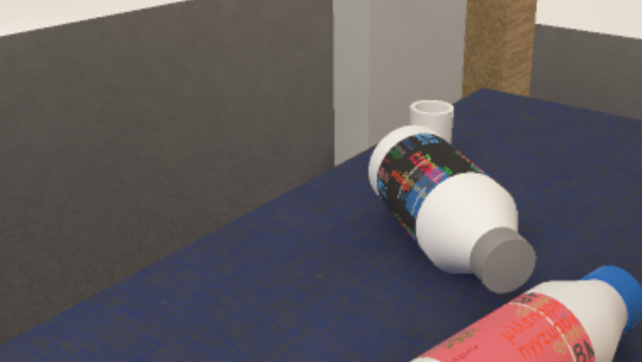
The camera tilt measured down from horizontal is 25°.
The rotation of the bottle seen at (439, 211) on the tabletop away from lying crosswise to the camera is 74°.
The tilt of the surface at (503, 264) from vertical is 0°.
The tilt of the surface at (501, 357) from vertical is 68°.
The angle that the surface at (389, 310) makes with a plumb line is 90°.
